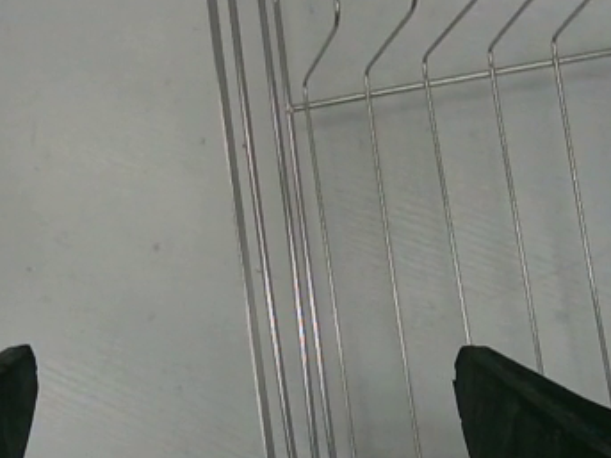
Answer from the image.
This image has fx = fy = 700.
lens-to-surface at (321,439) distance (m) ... 0.354
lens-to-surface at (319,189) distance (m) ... 0.372
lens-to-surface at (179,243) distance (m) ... 0.378
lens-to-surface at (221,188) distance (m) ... 0.380
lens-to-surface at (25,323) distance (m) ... 0.383
